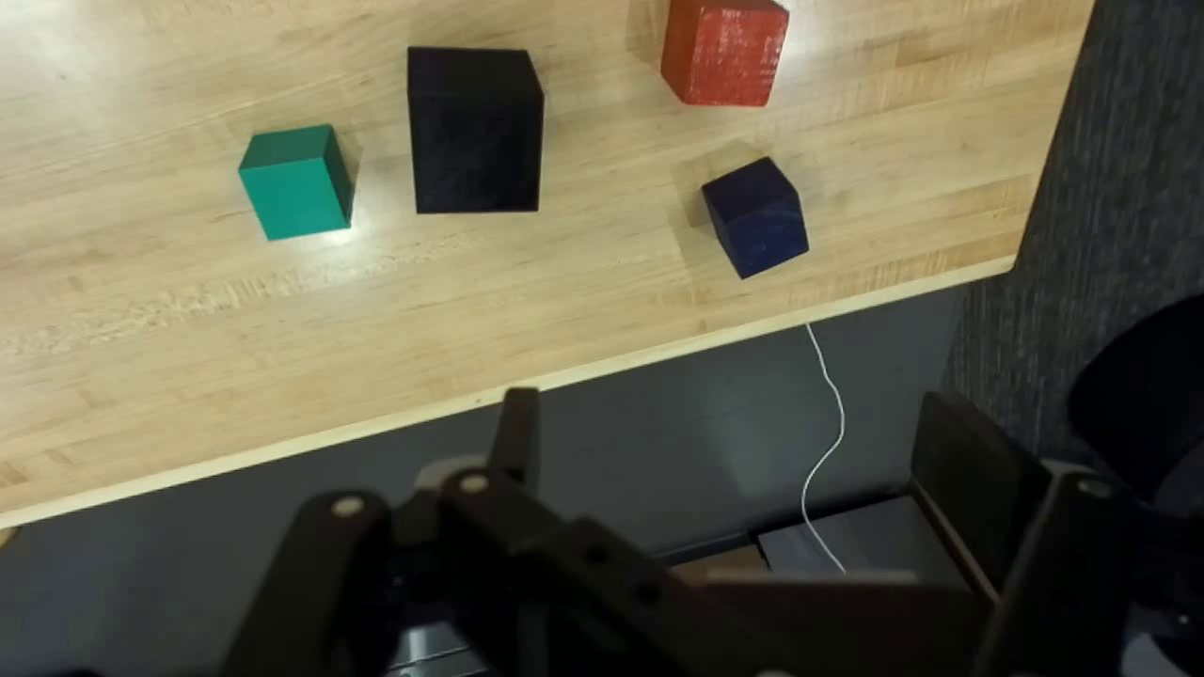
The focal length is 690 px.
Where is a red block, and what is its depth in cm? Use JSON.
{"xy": [725, 52], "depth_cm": 36.0}
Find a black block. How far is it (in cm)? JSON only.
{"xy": [477, 132], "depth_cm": 34.1}
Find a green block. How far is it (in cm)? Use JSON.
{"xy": [296, 184], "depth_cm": 36.8}
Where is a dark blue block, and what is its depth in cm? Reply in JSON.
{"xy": [757, 217], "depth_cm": 43.8}
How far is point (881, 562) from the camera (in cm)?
260.0
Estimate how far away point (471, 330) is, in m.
0.513
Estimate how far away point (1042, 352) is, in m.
2.314
